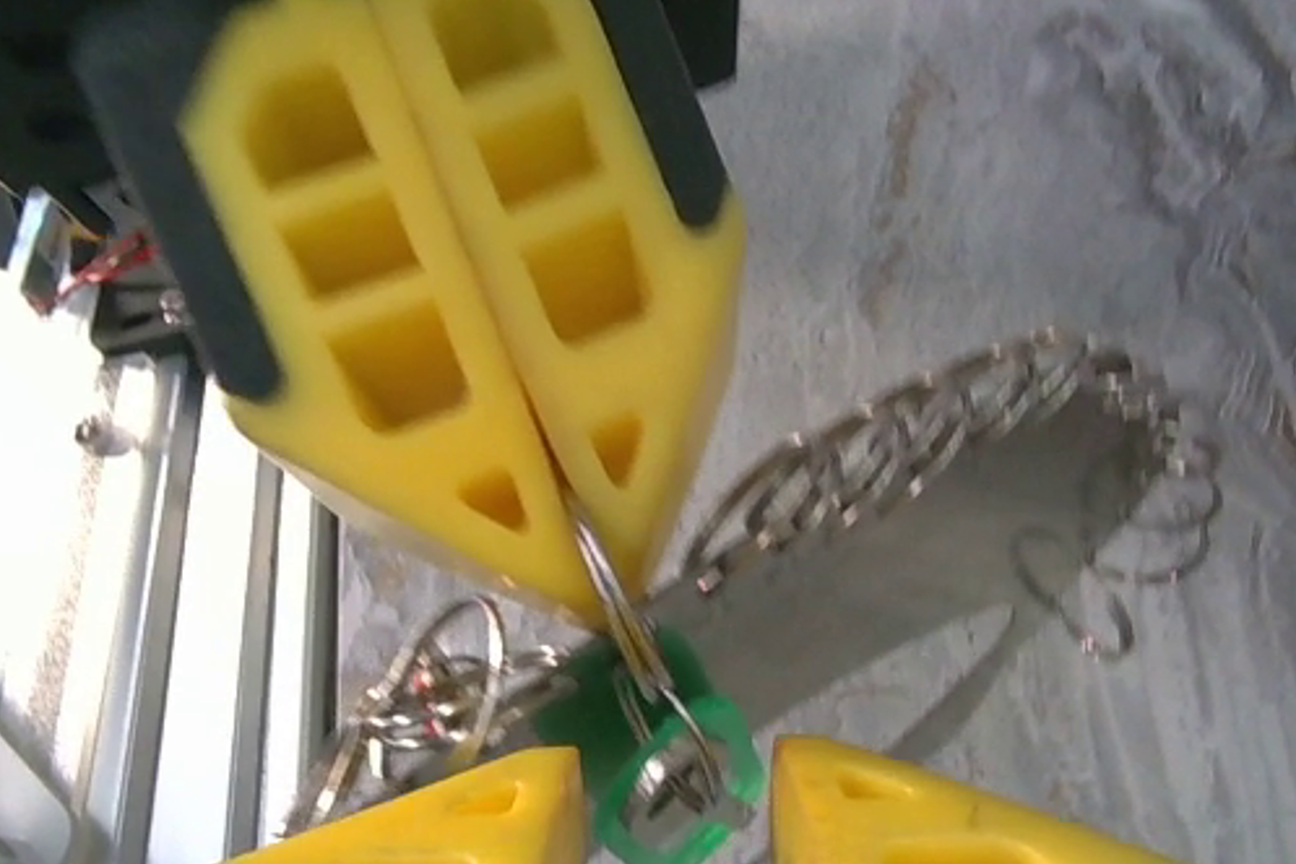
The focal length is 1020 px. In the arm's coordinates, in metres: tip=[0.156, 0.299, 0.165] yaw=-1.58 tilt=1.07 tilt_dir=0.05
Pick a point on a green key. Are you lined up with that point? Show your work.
Green key: pixel (644, 831)
Spot straight below the gripper: (699, 837)
Error right in the image ≈ -0.006 m
Error up in the image ≈ 0.001 m
Image right, in the arm's axes = (cos(yaw), sin(yaw)) = (cos(-1.58), sin(-1.58)) = (-0.009, -1.000)
Image up, in the arm's axes = (-sin(yaw), cos(yaw)) = (1.000, -0.009)
Move = error right * image right + error up * image up = -0.006 * (-0.009, -1.000) + 0.001 * (1.000, -0.009) = (0.001, 0.006) m
Goal = tip + move = (0.156, 0.299) + (0.001, 0.006) = (0.157, 0.305) m
Distance to move = sqrt(0.001^2 + 0.006^2) = 0.006 m
Lined up (within 0.02 m)? 0.006 < 0.02, so yes
